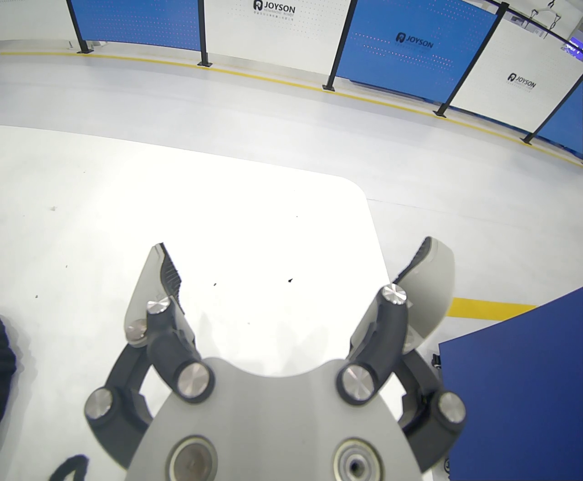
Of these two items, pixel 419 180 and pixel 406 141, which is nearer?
pixel 419 180

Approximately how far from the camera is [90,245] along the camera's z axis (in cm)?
26.6

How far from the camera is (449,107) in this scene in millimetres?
2699

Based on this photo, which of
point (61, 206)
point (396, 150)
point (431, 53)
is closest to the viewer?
point (61, 206)

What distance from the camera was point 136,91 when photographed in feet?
6.108

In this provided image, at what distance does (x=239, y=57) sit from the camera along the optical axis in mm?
2348

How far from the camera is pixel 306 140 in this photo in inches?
68.10

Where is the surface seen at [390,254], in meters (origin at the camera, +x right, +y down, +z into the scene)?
(0.589, 0.119, 1.157)

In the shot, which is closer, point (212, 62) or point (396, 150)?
point (396, 150)

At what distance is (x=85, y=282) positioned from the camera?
0.239m

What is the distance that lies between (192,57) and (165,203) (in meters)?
2.968

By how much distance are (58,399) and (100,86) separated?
2.632 m

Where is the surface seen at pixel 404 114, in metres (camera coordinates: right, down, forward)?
(1.429, -1.362, 2.415)

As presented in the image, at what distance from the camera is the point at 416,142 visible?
202.6 centimetres

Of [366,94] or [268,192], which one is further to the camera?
[366,94]

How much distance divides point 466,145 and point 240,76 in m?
2.570

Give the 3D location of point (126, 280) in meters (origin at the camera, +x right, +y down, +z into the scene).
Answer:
(-0.175, 0.055, 0.247)

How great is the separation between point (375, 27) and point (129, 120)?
8.007 feet

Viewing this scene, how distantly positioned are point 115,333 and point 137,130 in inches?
68.60

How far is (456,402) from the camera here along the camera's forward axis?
0.206ft

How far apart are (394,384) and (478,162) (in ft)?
8.879

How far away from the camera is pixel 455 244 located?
127.0cm

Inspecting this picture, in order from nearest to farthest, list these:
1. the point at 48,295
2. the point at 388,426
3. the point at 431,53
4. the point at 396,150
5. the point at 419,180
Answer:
the point at 388,426
the point at 48,295
the point at 419,180
the point at 396,150
the point at 431,53
